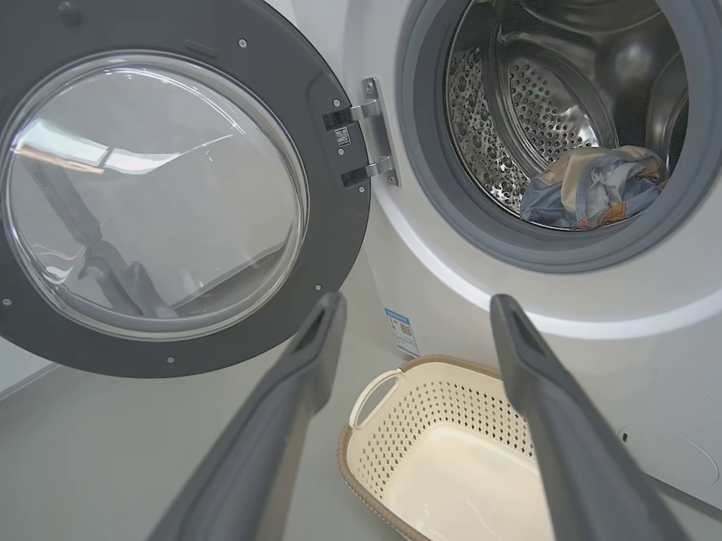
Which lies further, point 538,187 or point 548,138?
point 548,138

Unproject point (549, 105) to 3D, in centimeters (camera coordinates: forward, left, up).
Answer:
(58.7, -31.4, 27.7)

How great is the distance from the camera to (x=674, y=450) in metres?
0.36

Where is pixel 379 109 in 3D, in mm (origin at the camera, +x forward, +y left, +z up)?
(422, -21, 184)

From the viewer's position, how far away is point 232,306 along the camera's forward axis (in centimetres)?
43.5

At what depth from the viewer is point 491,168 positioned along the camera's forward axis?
0.61 meters

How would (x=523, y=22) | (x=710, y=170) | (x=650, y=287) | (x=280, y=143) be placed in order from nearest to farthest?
1. (x=710, y=170)
2. (x=650, y=287)
3. (x=280, y=143)
4. (x=523, y=22)

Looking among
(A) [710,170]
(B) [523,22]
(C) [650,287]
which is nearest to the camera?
(A) [710,170]

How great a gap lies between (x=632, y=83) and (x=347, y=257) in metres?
0.47

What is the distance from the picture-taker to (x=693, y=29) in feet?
0.65

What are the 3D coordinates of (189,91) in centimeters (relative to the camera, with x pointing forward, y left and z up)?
(33.8, 15.0, 15.7)

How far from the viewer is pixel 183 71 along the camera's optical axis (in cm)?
33.6

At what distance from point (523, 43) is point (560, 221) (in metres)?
0.34

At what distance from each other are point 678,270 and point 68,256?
0.55 metres

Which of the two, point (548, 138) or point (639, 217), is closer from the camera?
point (639, 217)

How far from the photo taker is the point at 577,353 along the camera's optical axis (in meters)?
0.39

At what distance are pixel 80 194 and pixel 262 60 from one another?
0.669ft

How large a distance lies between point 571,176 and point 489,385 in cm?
28.1

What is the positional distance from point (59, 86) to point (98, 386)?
88.5 centimetres

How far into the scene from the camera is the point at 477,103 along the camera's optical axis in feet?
2.00

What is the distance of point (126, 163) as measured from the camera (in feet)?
1.14

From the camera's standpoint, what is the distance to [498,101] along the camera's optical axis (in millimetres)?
637

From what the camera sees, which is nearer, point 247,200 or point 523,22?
point 247,200
